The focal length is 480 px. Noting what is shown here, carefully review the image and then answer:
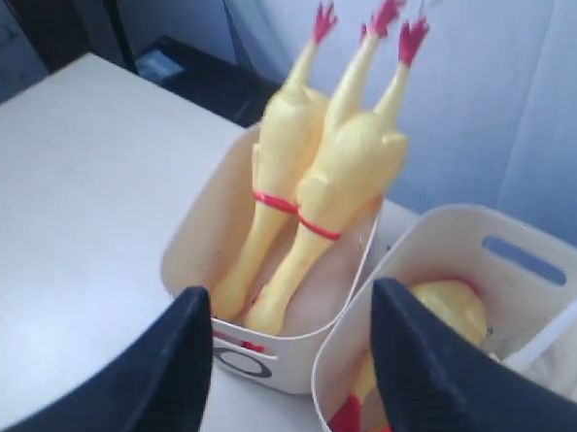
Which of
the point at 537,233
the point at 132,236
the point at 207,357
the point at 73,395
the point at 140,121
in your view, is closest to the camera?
the point at 73,395

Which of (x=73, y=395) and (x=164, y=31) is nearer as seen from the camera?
(x=73, y=395)

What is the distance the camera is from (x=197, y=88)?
3.852 feet

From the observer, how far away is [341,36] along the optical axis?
2.404 ft

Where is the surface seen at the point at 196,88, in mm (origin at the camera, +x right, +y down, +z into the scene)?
(-228, -316, 1175)

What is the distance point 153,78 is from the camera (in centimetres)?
121.6

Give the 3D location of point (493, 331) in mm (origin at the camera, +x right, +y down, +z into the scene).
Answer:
(214, 120, 512)

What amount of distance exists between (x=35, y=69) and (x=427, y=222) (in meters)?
1.634

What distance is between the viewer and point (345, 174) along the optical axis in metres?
0.432

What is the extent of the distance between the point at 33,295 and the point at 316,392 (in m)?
0.422

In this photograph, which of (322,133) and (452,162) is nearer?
(322,133)

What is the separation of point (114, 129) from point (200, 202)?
0.393 meters

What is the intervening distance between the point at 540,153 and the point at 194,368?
2.025ft

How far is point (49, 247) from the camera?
2.145 ft

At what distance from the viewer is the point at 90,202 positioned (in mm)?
698

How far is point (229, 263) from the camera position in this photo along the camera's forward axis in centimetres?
54.7

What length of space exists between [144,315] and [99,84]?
0.510 metres

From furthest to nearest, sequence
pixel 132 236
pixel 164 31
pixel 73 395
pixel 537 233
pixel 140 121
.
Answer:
pixel 164 31, pixel 140 121, pixel 132 236, pixel 537 233, pixel 73 395

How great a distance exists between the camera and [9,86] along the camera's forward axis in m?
1.573

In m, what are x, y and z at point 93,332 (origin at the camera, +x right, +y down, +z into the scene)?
(-0.226, 0.135, 0.567)

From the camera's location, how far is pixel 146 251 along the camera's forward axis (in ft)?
2.080

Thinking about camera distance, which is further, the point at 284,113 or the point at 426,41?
the point at 426,41

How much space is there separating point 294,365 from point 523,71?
16.46 inches
